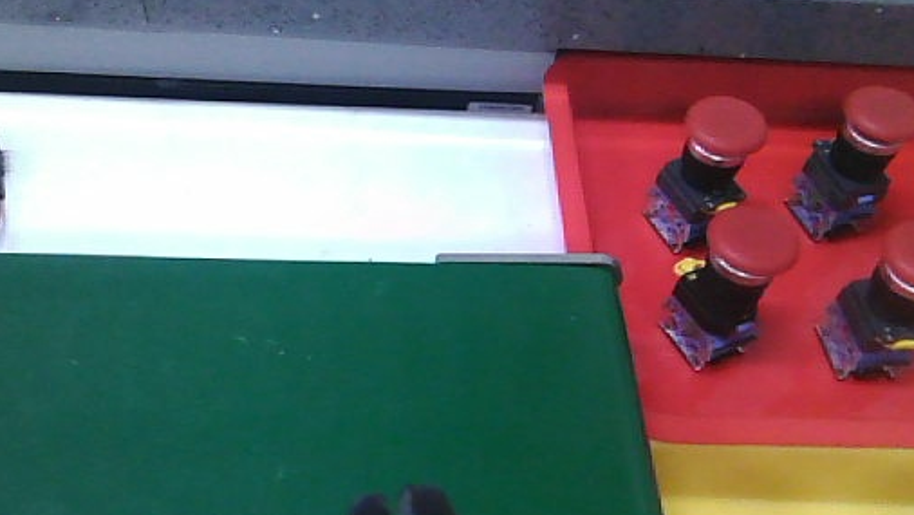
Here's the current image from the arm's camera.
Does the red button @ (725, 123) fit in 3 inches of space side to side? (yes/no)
Yes.
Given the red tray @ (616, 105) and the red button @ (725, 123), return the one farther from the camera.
red tray
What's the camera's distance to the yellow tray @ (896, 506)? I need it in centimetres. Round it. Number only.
39
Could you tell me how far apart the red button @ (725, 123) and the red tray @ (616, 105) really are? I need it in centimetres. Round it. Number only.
11
